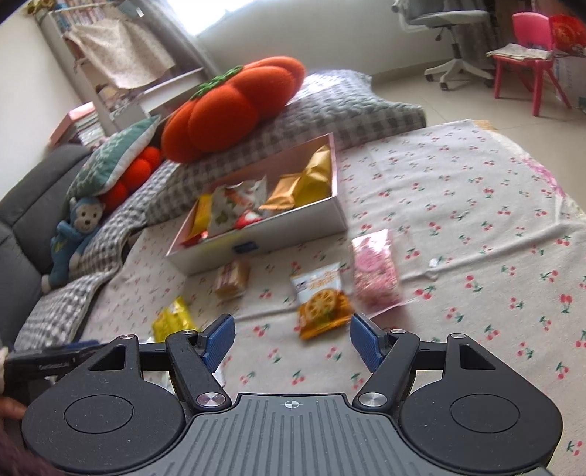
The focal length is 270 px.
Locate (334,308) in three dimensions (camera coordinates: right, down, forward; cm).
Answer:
(3.4, 5.6, 21.6)

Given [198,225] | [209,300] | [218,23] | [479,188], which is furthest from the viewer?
[218,23]

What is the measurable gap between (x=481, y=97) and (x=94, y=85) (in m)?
2.21

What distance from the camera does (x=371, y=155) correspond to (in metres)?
0.40

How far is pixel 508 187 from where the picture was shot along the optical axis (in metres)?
0.23

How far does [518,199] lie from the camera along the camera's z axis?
21.4 centimetres

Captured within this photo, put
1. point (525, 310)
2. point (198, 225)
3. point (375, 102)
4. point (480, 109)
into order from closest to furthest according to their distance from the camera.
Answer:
point (525, 310) → point (198, 225) → point (375, 102) → point (480, 109)

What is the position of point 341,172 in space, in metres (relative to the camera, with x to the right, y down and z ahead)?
(0.072, -0.097, 0.397)

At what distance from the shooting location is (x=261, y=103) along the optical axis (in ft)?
1.53

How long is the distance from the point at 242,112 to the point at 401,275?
39.0cm

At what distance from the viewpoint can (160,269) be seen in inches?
17.25

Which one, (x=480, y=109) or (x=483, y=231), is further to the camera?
(x=480, y=109)

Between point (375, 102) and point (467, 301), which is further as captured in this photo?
point (375, 102)

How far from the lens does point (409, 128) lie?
41.8 cm

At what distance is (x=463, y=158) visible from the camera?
0.30m

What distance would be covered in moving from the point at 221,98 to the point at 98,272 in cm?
44.8

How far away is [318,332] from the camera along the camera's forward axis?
0.699 ft

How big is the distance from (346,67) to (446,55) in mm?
847

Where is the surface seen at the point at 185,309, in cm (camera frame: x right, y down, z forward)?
(-13.1, 8.6, 31.0)

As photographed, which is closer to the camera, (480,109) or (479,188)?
(479,188)

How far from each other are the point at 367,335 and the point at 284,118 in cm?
48.7

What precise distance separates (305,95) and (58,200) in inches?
38.30

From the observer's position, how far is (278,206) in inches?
12.93
